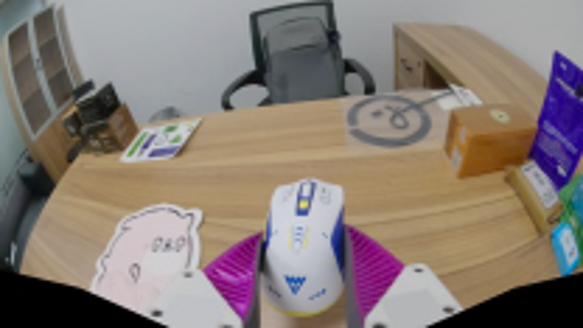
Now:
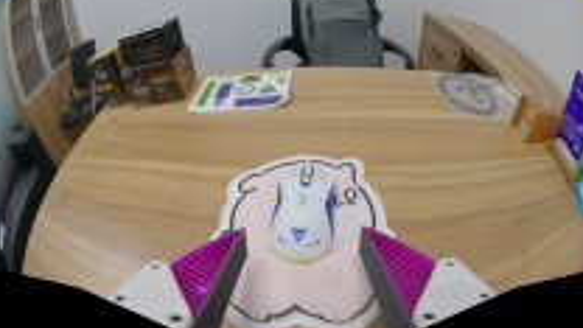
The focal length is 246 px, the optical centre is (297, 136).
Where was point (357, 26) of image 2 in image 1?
[313, 52]
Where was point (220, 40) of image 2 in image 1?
[203, 77]
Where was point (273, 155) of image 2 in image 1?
[150, 202]
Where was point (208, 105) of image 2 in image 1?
[134, 155]
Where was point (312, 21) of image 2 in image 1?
[269, 53]
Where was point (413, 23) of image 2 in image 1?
[391, 37]
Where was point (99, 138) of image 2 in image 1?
[71, 180]
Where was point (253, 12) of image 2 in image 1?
[230, 47]
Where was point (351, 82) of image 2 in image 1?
[247, 125]
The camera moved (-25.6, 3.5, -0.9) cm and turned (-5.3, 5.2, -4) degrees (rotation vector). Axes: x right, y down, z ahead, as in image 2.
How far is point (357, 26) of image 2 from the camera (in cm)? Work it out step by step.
Same point in image 1: (313, 52)
Lens distortion: too large to triangulate
Depth by eye ≈ 97.4 cm
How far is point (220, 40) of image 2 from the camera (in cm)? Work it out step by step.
Same point in image 1: (203, 77)
Lens distortion: too large to triangulate
Depth by eye ≈ 158.2 cm
